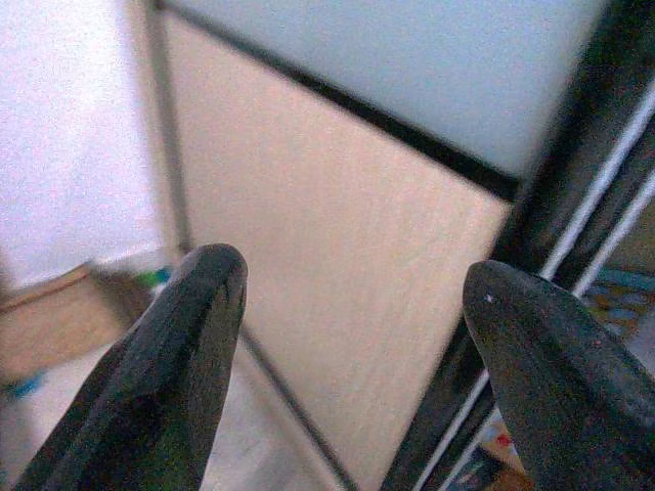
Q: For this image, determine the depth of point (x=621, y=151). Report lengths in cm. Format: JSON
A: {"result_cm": 24.7}
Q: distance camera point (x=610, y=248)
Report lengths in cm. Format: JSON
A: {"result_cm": 29.9}
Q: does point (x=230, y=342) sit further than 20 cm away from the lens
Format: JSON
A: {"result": false}
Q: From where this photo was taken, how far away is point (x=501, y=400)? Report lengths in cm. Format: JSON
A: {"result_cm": 8.6}
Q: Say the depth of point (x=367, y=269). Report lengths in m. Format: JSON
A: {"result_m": 0.463}
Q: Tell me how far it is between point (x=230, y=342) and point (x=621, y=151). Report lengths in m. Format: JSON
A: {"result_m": 0.264}
